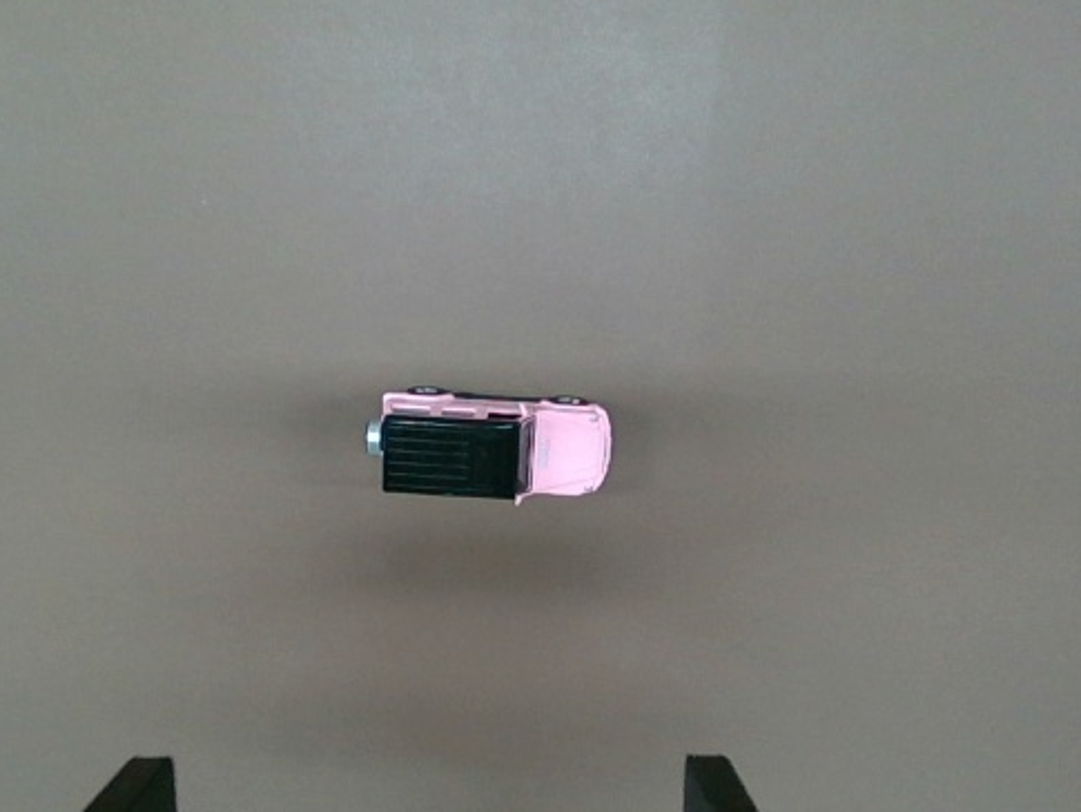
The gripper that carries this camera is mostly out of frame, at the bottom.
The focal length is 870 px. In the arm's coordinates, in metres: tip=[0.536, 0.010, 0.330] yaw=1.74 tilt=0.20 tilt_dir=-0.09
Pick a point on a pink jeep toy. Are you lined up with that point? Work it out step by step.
Pink jeep toy: pixel (442, 442)
Where the gripper would land: (493, 418)
Error right in the picture ≈ -0.024 m
Error up in the picture ≈ -0.010 m
Picture right, in the arm's axes = (cos(yaw), sin(yaw)) = (cos(1.74), sin(1.74)) = (-0.168, 0.986)
Picture up, in the arm's axes = (-sin(yaw), cos(yaw)) = (-0.986, -0.168)
Move = error right × picture right + error up × picture up = -0.024 × (-0.168, 0.986) + (-0.010) × (-0.986, -0.168) = (0.014, -0.022) m
Target = tip + move = (0.536, 0.010) + (0.014, -0.022) = (0.550, -0.012) m
Length of the move = √(0.014² + (-0.022)²) = 0.026 m
Lined up (within 0.02 m)? 0.026 ≥ 0.02, so no
